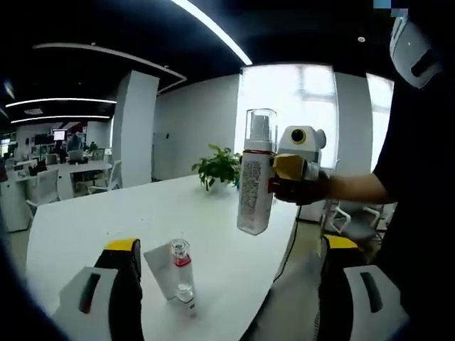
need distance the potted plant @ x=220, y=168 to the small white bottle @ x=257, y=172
92.3 centimeters
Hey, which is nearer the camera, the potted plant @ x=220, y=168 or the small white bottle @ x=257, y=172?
the small white bottle
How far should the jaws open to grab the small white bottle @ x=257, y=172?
3.1 centimeters
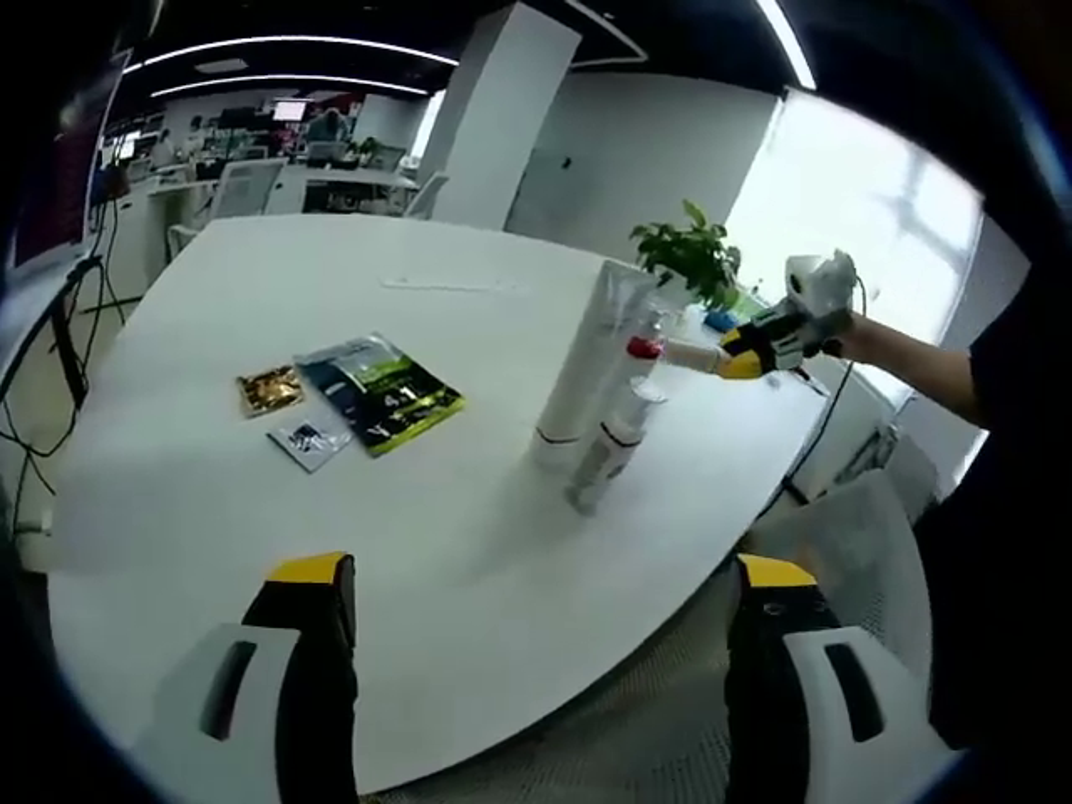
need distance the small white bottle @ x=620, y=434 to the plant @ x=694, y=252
92.6 centimeters
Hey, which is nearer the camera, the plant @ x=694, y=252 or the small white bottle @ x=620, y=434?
the small white bottle
